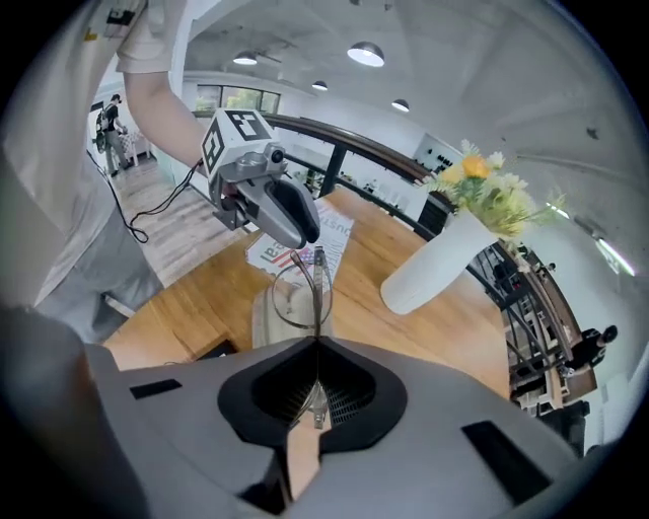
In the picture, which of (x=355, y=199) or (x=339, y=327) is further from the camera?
(x=355, y=199)

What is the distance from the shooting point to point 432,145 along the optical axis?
4.74 meters

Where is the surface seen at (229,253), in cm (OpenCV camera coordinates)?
(-19.0, -1.1, 28.5)

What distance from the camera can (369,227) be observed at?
0.51 meters

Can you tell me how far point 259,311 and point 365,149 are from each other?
0.74m

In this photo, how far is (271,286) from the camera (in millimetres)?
264

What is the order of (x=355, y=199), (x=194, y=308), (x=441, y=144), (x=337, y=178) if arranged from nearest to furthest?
(x=194, y=308)
(x=355, y=199)
(x=337, y=178)
(x=441, y=144)

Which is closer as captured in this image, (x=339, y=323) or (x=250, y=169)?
(x=250, y=169)

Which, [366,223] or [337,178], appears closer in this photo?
[366,223]

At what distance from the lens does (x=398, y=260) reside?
1.443ft

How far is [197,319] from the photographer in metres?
0.19

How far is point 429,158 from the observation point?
516.6 centimetres

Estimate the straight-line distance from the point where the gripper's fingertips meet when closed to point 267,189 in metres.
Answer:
0.17

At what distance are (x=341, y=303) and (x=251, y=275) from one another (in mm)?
179

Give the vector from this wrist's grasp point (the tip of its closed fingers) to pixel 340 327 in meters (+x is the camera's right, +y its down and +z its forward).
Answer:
(0.038, 0.070, 0.154)

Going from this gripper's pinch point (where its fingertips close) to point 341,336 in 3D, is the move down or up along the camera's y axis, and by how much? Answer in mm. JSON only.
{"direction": "down", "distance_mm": 81}

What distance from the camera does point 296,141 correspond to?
18.116ft

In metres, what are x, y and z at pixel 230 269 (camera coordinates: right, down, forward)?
(-0.175, 0.019, 0.266)

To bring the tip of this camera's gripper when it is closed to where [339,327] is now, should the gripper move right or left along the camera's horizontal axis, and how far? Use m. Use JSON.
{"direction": "right", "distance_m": 0.036}

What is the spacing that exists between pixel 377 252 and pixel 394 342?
24.4 centimetres

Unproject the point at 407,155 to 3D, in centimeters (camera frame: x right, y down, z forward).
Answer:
(324.4, -400.3, 483.5)

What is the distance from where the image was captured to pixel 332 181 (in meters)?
0.79

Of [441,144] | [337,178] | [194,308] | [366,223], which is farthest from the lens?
[441,144]

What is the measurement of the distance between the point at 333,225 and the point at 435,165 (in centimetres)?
798.1

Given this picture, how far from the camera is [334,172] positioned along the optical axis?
0.76 m

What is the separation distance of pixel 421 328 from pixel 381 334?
0.12 meters

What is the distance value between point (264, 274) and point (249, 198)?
0.16m
